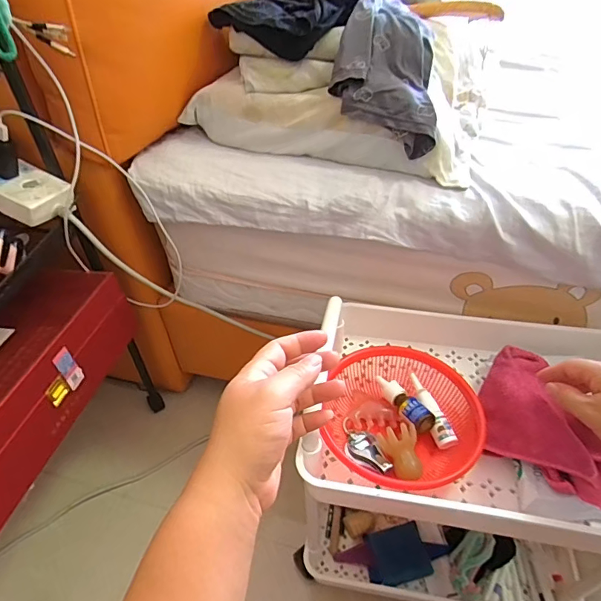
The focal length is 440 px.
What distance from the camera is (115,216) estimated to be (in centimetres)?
65.7

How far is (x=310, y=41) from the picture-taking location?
1.815 feet

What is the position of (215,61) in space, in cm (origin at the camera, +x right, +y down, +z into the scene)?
(-12.0, -33.7, 62.2)

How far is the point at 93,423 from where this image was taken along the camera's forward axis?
36.37 inches

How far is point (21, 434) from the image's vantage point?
0.499m

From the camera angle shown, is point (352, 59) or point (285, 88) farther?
point (285, 88)

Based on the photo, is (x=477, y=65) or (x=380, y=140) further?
(x=477, y=65)

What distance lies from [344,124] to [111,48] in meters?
0.292

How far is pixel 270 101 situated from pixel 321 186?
13.8 cm

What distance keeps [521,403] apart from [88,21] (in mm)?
636

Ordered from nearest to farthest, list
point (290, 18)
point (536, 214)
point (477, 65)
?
1. point (536, 214)
2. point (290, 18)
3. point (477, 65)

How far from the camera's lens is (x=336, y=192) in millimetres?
553

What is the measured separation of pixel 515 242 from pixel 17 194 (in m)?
0.582

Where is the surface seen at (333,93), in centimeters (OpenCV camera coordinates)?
(4.1, -26.0, 55.3)

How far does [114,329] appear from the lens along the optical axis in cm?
64.7

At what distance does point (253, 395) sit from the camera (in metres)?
0.270

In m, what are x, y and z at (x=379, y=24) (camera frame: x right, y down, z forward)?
(0.099, -0.346, 0.551)

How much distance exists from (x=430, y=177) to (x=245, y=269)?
307 millimetres

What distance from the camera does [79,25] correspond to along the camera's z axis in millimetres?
497

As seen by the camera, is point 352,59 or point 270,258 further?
point 270,258

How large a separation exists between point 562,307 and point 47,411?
0.662 metres

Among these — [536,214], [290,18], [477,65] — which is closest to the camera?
[536,214]

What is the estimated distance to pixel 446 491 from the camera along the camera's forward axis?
45.9 cm
